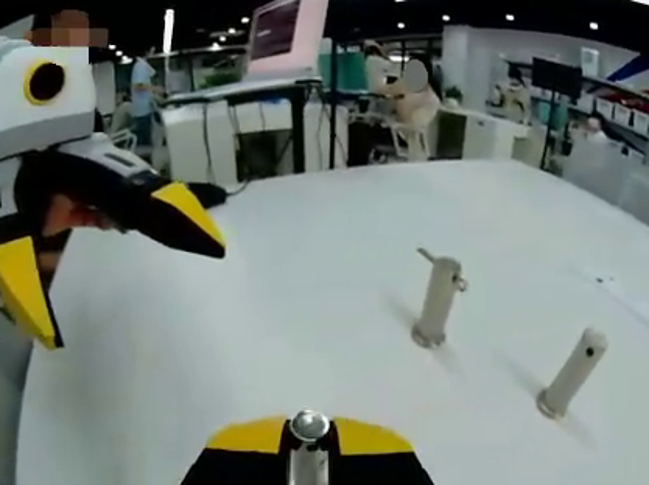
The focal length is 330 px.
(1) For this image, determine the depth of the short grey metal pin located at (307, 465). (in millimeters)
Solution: The camera is 102mm from the short grey metal pin located at (307, 465).
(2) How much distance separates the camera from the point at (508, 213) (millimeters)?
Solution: The point at (508, 213) sits about 481mm away.
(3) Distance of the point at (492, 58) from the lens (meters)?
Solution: Somewhere near 4.399m.
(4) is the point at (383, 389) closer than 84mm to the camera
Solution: No
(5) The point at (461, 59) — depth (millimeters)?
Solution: Looks like 4708mm.
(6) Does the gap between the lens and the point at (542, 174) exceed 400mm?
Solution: Yes
